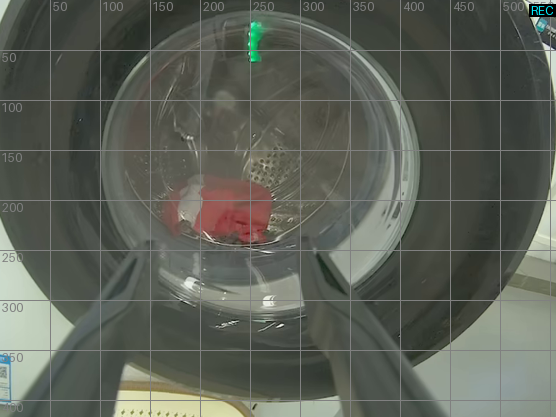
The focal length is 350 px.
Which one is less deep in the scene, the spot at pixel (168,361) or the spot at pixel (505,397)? The spot at pixel (168,361) is closer to the camera.
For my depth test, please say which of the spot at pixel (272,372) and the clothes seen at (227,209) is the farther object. The clothes seen at (227,209) are more distant.
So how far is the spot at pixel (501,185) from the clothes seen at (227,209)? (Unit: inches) ~11.4 inches
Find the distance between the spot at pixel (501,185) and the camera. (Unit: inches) That's 12.0 inches.
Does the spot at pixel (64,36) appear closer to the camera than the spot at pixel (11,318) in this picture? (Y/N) Y
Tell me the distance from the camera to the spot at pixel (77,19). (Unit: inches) It's 9.0 inches away.
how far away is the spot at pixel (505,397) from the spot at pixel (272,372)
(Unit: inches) About 32.7 inches, straight-line.
